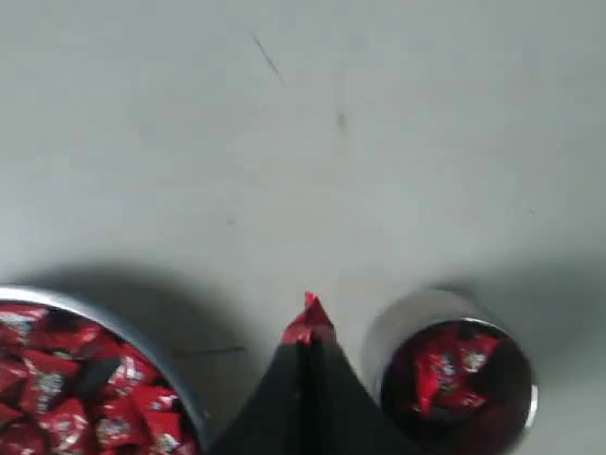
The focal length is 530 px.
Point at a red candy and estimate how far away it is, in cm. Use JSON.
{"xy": [67, 427], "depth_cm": 28.6}
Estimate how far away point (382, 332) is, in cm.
25.5
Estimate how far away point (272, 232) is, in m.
0.298
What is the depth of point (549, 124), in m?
0.293
